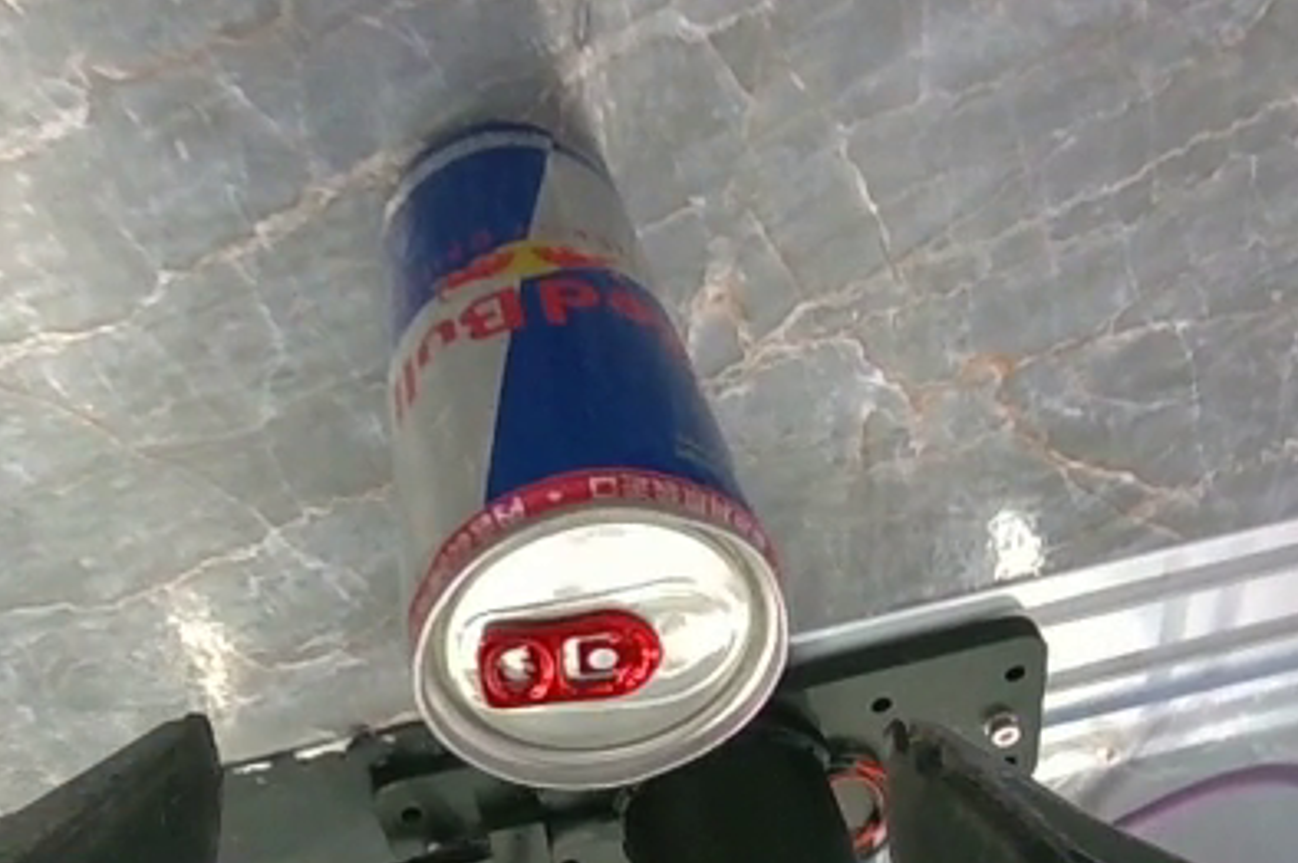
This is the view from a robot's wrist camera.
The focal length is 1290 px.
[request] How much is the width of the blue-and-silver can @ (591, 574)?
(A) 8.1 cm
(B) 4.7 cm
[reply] (B) 4.7 cm
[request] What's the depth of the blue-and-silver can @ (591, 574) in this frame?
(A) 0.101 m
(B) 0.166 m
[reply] (B) 0.166 m
